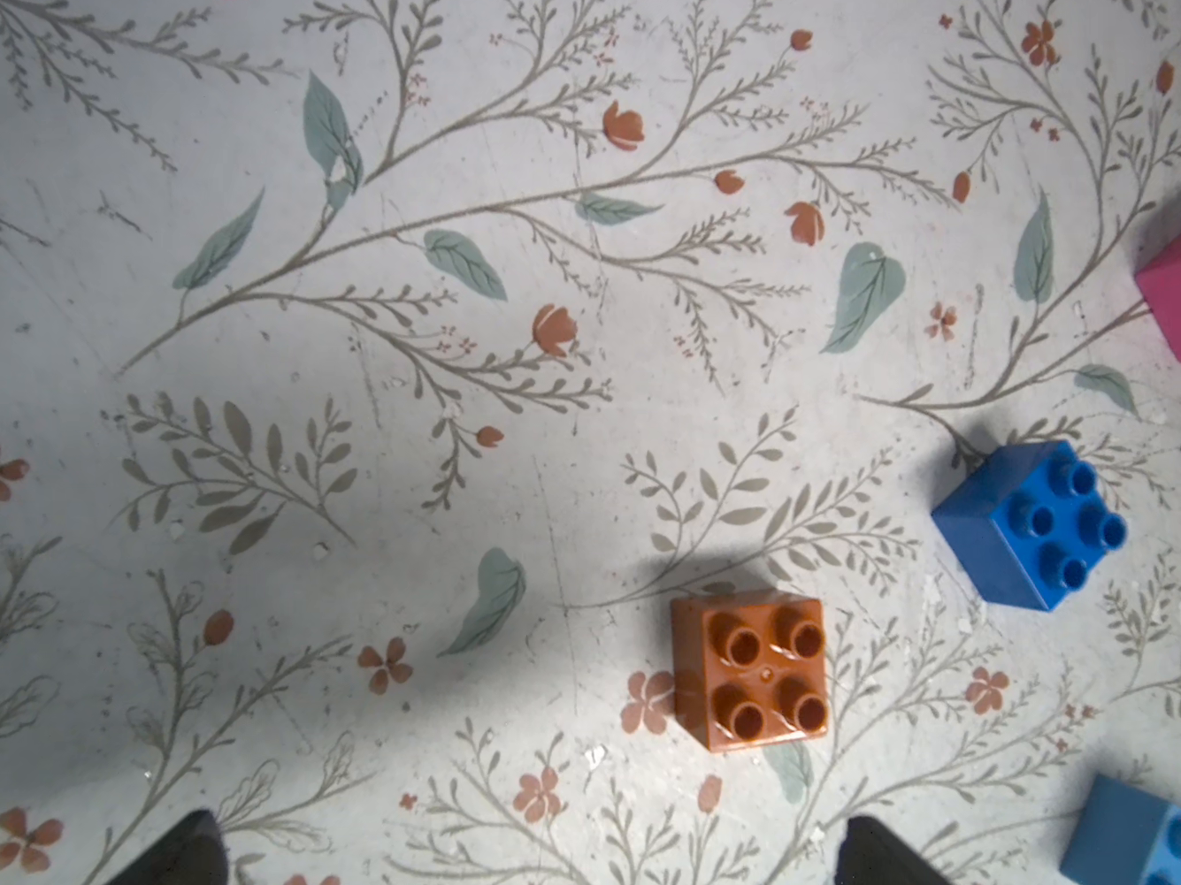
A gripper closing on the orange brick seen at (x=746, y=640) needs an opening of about 36 mm.
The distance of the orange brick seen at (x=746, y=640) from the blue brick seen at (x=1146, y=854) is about 140 mm.
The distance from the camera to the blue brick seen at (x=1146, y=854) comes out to 166 mm.
